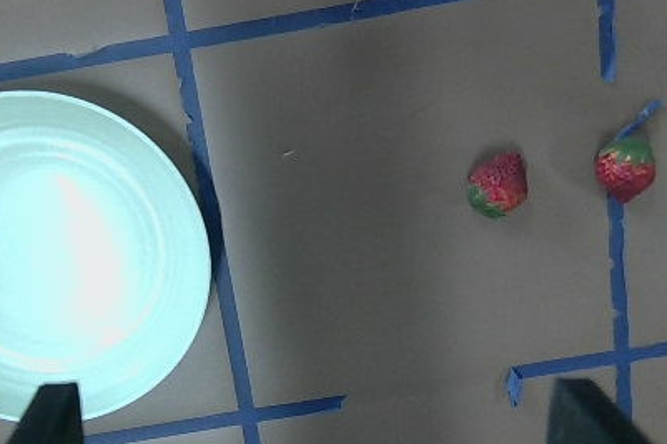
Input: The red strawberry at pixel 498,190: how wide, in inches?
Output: approximately 1.2 in
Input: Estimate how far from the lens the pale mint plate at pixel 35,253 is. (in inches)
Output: approximately 18.1 in
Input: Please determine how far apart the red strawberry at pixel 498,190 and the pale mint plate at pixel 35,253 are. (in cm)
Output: approximately 26.8 cm
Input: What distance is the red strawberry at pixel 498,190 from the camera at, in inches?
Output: approximately 16.9 in
